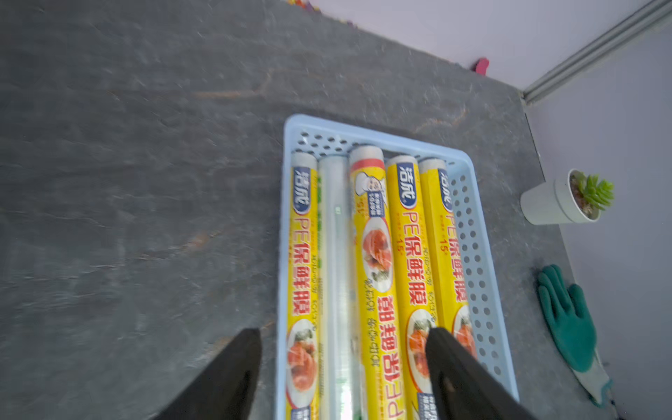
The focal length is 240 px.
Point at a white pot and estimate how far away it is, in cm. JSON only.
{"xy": [549, 206], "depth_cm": 43.1}
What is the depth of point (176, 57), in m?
0.286
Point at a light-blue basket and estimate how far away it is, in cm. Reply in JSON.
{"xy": [323, 137], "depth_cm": 25.8}
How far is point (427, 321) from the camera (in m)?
0.232
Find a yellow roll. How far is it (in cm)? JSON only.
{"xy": [416, 296], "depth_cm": 23.8}
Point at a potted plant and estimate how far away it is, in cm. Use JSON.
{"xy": [572, 198], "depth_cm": 39.8}
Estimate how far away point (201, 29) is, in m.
0.308
